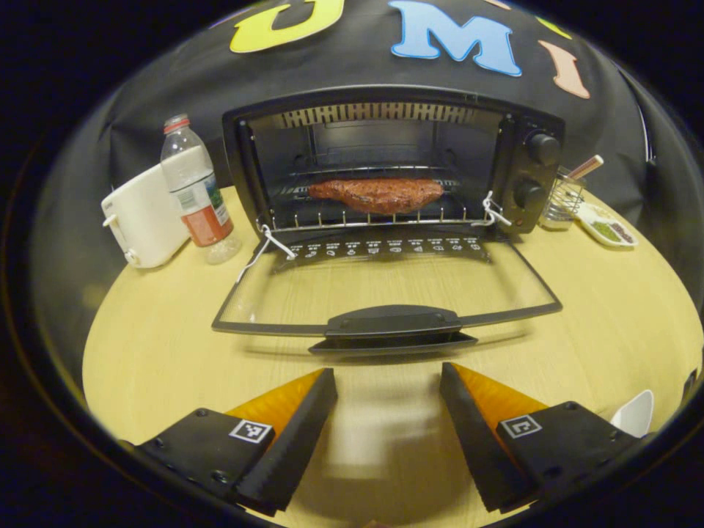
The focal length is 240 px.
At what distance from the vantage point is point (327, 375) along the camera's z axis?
0.13 m

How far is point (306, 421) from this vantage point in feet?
0.28

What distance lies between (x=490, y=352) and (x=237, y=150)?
1.039ft

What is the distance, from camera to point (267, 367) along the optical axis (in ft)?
0.56

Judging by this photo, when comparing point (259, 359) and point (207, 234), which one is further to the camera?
point (207, 234)

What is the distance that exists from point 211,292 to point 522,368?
342mm

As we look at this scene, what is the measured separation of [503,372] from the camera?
0.444ft

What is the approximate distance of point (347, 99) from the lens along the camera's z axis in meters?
0.16

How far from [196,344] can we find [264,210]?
0.19m

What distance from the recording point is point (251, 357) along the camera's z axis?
0.591ft

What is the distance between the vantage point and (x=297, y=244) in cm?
27.8

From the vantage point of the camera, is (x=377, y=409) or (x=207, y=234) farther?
(x=207, y=234)

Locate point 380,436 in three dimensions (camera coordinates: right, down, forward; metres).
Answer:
(0.014, 0.130, 0.115)

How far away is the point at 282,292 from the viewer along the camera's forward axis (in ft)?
0.78

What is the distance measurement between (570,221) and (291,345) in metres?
0.44

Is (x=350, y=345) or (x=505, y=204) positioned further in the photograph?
(x=505, y=204)

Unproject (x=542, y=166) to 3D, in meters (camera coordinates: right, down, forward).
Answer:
(0.195, -0.122, 0.166)
